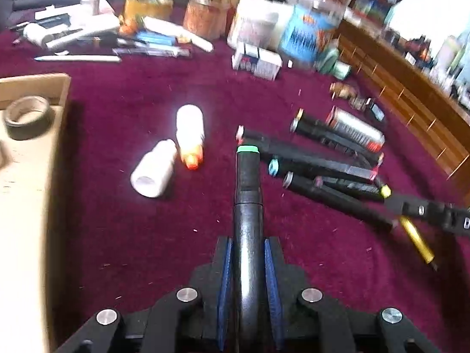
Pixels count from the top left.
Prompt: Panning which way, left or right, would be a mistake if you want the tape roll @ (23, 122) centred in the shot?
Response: Right.

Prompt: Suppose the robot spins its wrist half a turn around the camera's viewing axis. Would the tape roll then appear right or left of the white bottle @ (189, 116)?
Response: Right.

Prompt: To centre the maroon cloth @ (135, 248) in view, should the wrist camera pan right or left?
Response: Left.

